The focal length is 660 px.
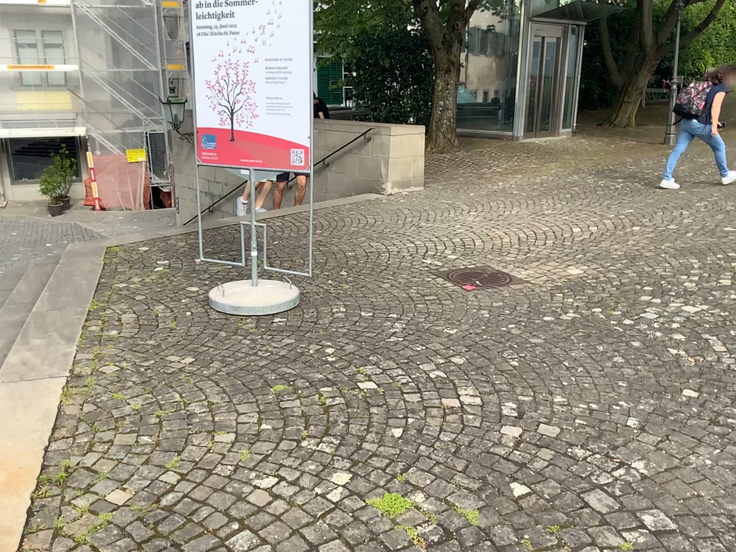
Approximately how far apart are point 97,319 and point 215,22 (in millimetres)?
2082

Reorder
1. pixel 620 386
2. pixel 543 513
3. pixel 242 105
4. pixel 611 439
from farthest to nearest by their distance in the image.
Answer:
pixel 242 105, pixel 620 386, pixel 611 439, pixel 543 513

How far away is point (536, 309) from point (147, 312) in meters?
2.60

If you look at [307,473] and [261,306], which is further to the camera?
[261,306]

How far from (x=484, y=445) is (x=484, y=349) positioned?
110 cm

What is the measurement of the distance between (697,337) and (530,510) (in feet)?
7.00

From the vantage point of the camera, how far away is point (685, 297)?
180 inches

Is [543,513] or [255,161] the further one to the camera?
[255,161]

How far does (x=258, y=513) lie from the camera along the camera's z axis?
2294mm

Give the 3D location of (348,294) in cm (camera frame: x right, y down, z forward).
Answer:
(-14, 13, 479)

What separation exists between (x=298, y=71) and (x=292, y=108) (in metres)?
0.23

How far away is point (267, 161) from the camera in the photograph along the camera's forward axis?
4.40 metres

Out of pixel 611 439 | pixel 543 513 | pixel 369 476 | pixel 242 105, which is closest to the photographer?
pixel 543 513

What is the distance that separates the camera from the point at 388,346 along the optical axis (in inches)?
152

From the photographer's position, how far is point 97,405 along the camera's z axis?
3018 millimetres

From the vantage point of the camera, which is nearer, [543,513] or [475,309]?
[543,513]

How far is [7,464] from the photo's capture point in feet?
8.27

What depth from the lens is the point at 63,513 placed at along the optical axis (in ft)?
7.37

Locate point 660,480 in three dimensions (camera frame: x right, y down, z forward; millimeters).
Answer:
(1131, 788, 2568)

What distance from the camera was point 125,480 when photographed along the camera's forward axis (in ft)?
8.07

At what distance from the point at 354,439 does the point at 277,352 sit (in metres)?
1.06

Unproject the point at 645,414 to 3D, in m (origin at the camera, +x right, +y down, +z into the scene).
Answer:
(1.28, 0.64, 3.07)

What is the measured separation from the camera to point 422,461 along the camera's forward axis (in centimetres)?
267
